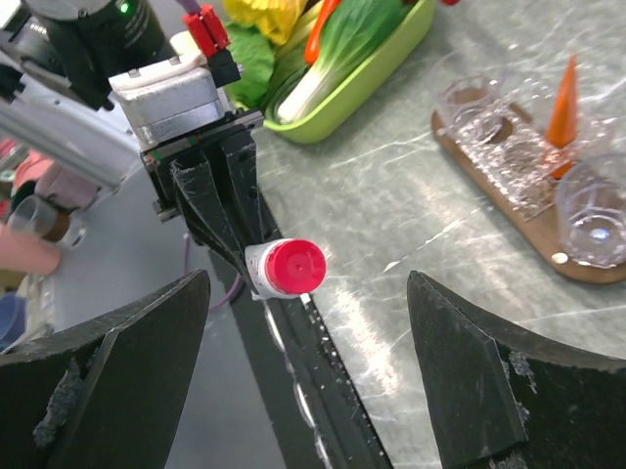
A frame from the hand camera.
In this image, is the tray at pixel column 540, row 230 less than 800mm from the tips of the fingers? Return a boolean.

true

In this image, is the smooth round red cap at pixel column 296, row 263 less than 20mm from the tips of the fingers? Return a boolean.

false

